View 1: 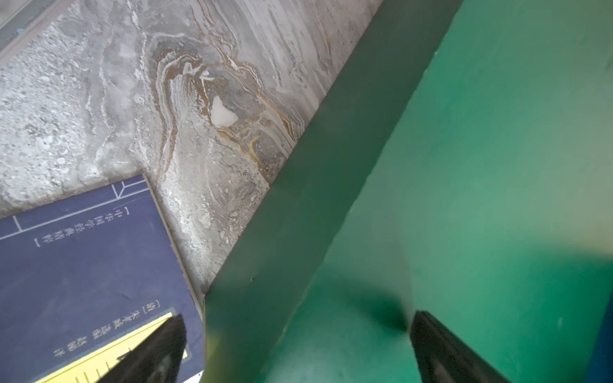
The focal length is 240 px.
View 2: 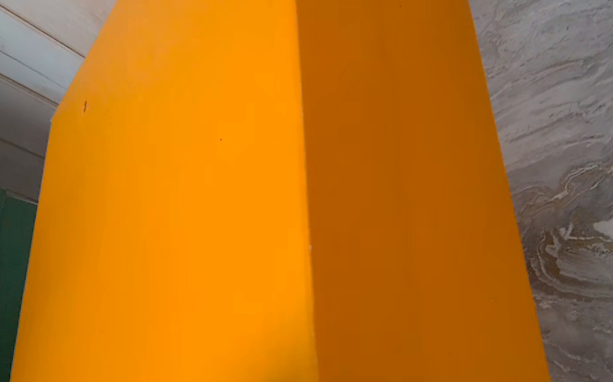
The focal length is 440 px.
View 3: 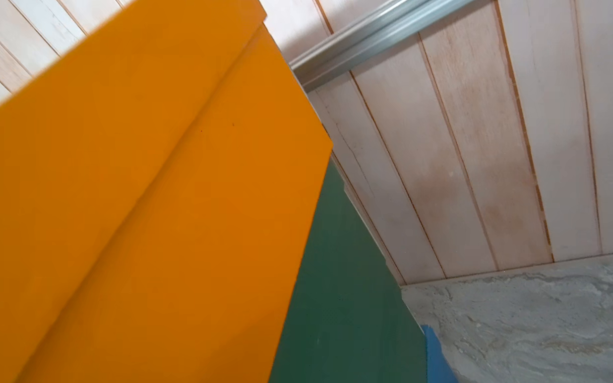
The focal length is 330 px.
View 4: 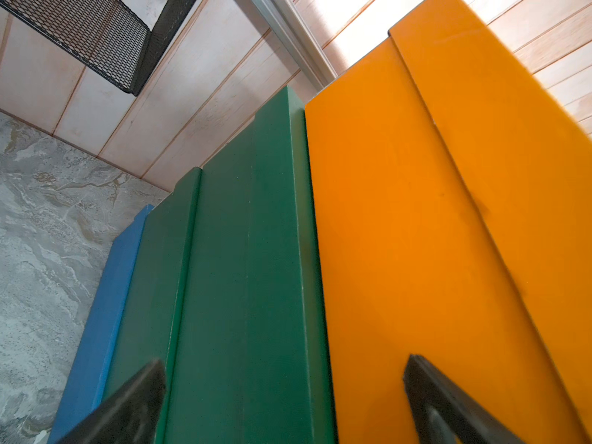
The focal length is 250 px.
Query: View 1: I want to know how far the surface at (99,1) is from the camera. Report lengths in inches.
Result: That's 5.6in.
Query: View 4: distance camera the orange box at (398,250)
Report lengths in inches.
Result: It's about 4.6in away.
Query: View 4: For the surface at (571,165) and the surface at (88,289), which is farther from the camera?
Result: The surface at (88,289) is farther.
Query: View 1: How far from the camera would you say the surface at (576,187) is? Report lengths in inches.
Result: That's 5.3in.
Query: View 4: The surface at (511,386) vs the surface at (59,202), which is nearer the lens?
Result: That's the surface at (511,386).
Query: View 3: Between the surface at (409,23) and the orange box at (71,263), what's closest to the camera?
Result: The orange box at (71,263) is in front.
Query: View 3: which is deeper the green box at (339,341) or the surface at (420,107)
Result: The surface at (420,107) is more distant.
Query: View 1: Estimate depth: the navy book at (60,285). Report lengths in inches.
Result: It's about 5.3in away.
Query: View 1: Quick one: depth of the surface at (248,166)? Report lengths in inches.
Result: Roughly 7.3in from the viewpoint.
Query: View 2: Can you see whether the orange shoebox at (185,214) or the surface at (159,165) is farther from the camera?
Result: That would be the surface at (159,165).
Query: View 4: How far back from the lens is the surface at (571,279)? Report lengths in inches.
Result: The camera is 3.2in from the surface at (571,279).
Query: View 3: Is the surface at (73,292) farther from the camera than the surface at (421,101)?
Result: no
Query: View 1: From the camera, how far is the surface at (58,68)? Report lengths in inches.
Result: Approximately 5.4in.
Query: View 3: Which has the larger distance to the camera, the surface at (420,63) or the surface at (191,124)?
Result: The surface at (420,63).
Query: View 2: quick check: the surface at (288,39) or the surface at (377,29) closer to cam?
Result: The surface at (288,39) is in front.
